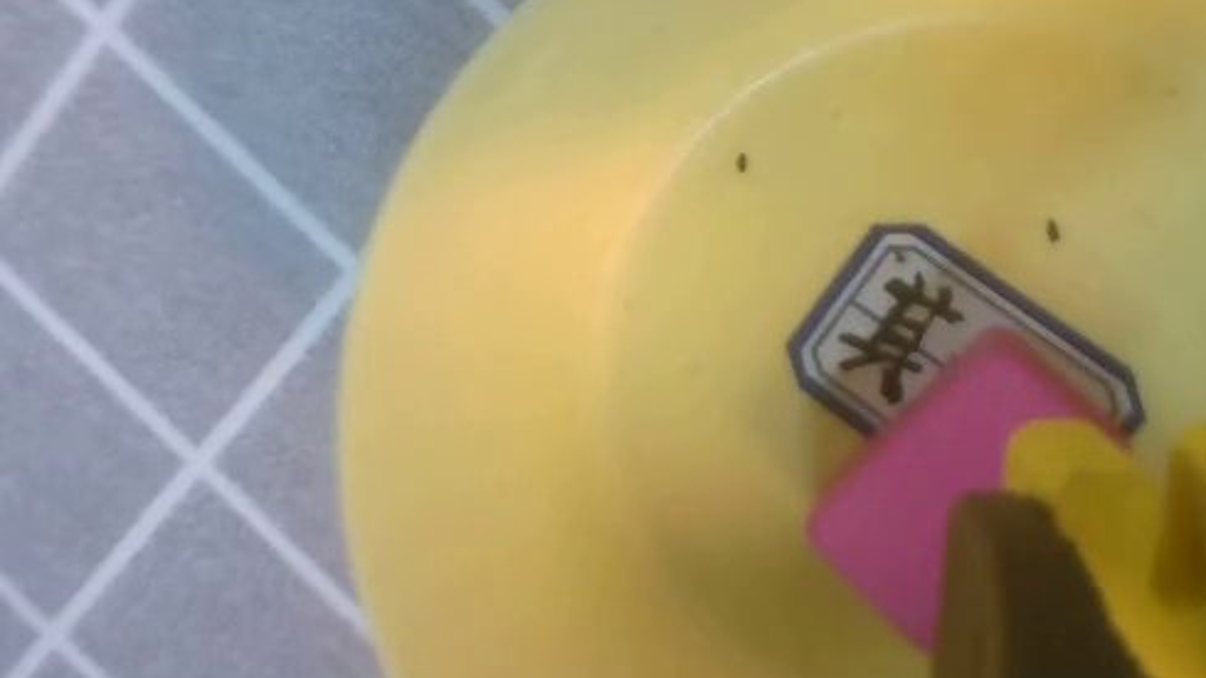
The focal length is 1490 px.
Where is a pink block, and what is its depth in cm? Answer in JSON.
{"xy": [908, 486], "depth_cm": 16.8}
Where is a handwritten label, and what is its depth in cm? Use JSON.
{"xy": [894, 324], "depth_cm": 17.9}
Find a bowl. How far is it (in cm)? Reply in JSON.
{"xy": [561, 408], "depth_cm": 18.3}
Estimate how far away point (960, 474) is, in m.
0.166
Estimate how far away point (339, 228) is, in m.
0.200
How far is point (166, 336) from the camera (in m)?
0.210
